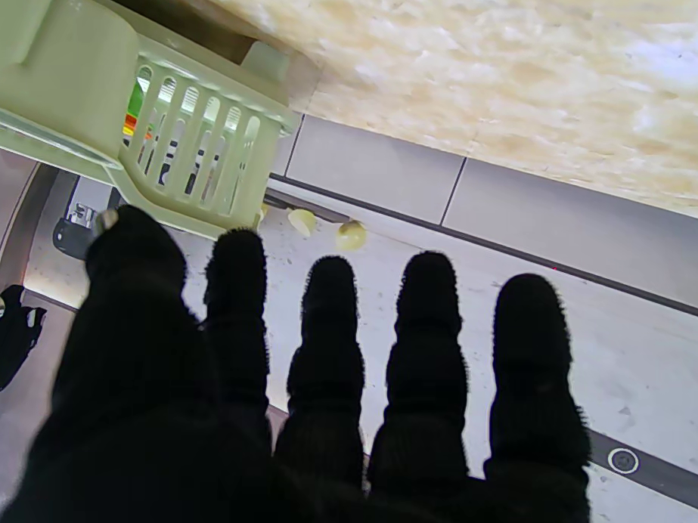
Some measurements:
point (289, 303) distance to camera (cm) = 61.3
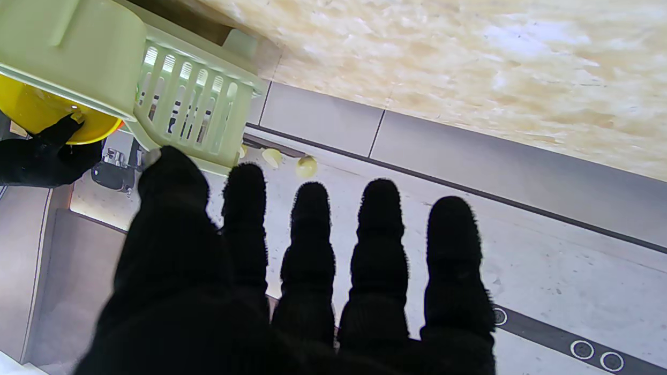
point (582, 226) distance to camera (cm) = 49.4
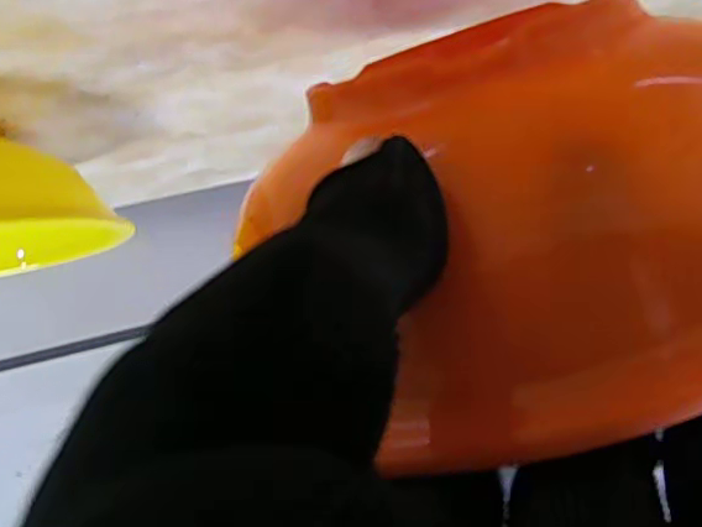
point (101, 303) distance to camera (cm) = 54.4
